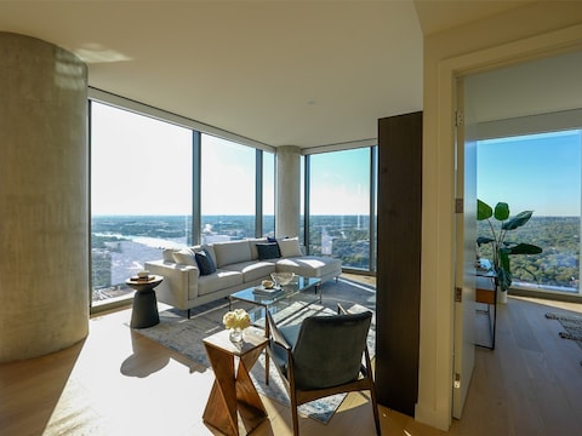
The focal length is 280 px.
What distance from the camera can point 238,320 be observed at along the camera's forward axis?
181 centimetres

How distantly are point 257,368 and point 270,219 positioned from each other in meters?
4.42

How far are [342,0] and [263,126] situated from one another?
10.5ft

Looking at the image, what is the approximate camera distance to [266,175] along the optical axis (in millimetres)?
6602

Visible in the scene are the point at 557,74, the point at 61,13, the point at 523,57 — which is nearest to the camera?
the point at 523,57

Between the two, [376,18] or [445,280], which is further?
[376,18]

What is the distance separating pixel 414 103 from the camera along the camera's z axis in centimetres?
401

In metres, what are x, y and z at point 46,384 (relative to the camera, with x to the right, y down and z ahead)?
(-1.91, 1.30, 2.25)

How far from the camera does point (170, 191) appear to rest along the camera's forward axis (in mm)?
4719

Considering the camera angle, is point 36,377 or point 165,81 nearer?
point 36,377

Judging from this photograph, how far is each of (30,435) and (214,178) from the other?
426 centimetres

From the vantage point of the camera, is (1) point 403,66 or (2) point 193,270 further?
(2) point 193,270

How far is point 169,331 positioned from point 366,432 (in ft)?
7.70

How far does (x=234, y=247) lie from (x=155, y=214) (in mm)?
1377

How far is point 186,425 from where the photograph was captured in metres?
1.82

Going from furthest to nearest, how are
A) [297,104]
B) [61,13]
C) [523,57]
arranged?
1. [297,104]
2. [61,13]
3. [523,57]

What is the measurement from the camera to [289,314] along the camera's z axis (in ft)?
12.0

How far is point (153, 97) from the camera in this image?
12.6 feet

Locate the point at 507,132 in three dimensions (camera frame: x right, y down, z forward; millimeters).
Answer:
(3536, -1395, 4580)

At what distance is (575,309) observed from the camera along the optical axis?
12.9 ft

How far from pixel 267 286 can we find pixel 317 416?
1719 millimetres

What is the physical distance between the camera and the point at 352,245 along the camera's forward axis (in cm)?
641

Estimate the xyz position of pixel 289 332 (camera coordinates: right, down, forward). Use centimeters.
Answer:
(-1, 83, 205)
